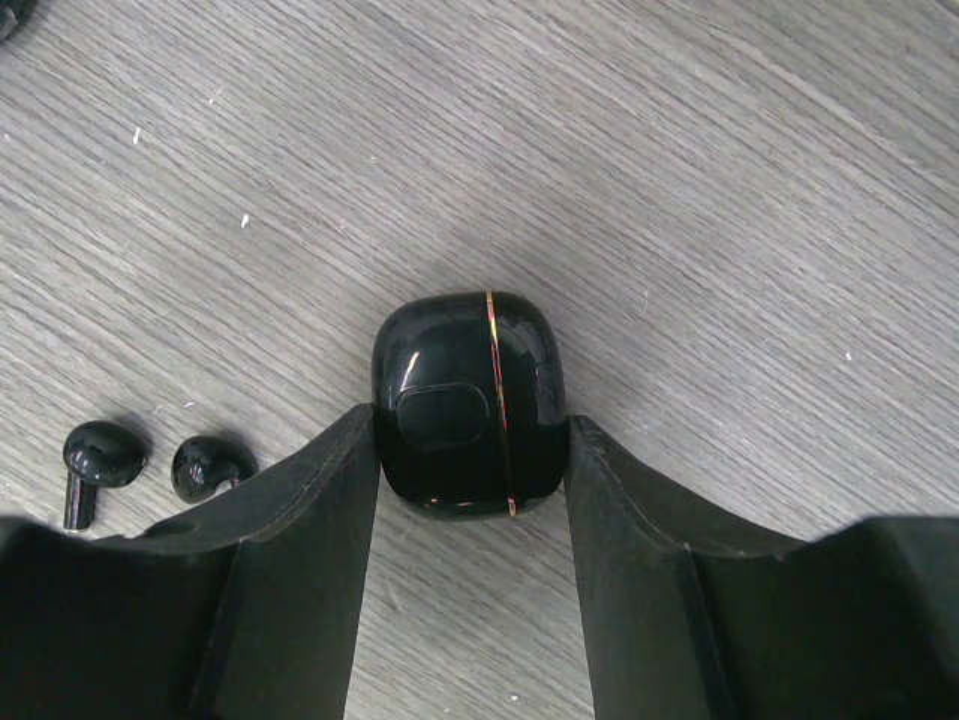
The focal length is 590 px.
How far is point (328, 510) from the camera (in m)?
0.09
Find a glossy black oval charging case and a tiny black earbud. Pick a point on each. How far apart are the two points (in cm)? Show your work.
Glossy black oval charging case: pixel (468, 371), depth: about 12.9 cm
Tiny black earbud: pixel (207, 461), depth: about 14.2 cm
Gap in the image plane: about 6.7 cm
Depth gap = 14.2 - 12.9 = 1.3 cm
Distance = sqrt(gap in the image plane^2 + depth gap^2) = sqrt(6.7^2 + 1.3^2) = 6.8 cm
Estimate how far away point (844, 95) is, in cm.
14.7
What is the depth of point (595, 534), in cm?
10.1
